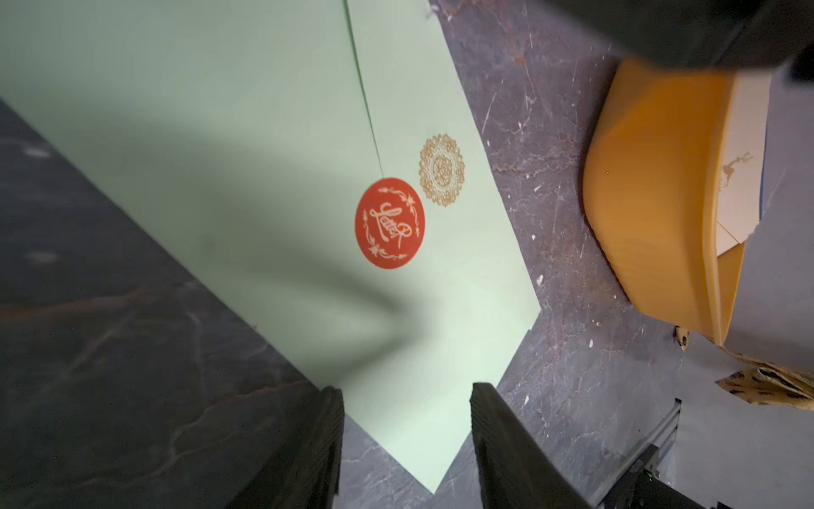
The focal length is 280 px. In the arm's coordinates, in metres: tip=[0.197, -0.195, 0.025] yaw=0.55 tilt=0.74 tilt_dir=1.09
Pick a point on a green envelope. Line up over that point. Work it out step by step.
Green envelope: at (202, 103)
Going straight down, the gripper lands at: (379, 381)
Gap right in the picture ≈ -0.049 m
Gap up in the picture ≈ 0.085 m
Picture right, in the arm's axes = (cos(yaw), sin(yaw)) = (cos(0.55), sin(0.55)) = (0.853, 0.523)
Picture up, in the arm's axes = (-sin(yaw), cos(yaw)) = (-0.523, 0.853)
Move = gap right · picture right + gap up · picture up = -0.049 · (0.853, 0.523) + 0.085 · (-0.523, 0.853) = (-0.086, 0.047) m
Target = tip + move = (0.197, -0.195) + (-0.086, 0.047) = (0.111, -0.148) m
Length of the move = √((-0.086)² + 0.047²) = 0.098 m
Lined up already (within 0.02 m)? 0.098 ≥ 0.02, so no
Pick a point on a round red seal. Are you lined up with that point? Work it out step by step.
Round red seal: at (391, 209)
Going straight down, the gripper lands at: (379, 381)
Gap right in the picture ≈ 0.005 m
Gap up in the picture ≈ 0.062 m
Picture right, in the arm's axes = (cos(yaw), sin(yaw)) = (cos(0.55), sin(0.55)) = (0.853, 0.523)
Picture up, in the arm's axes = (-sin(yaw), cos(yaw)) = (-0.523, 0.853)
Move = gap right · picture right + gap up · picture up = 0.005 · (0.853, 0.523) + 0.062 · (-0.523, 0.853) = (-0.028, 0.056) m
Target = tip + move = (0.197, -0.195) + (-0.028, 0.056) = (0.169, -0.139) m
Length of the move = √((-0.028)² + 0.056²) = 0.063 m
Lined up (within 0.02 m)? 0.063 ≥ 0.02, so no
